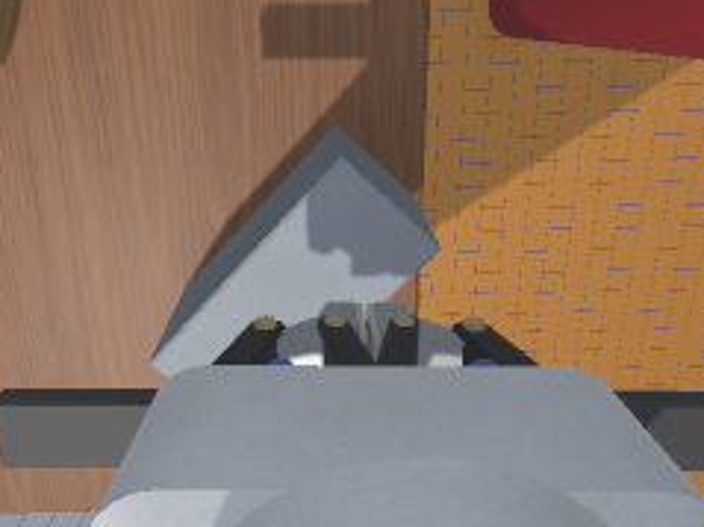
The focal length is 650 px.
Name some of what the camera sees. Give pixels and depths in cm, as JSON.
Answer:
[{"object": "block", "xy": [301, 254], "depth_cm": 17.5}]

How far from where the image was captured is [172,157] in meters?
0.22

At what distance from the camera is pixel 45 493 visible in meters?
0.27

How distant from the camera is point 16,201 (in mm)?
222

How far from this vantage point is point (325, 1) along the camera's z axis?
20.5cm

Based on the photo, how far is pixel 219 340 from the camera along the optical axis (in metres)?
0.18

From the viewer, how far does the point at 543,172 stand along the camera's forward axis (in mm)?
1074
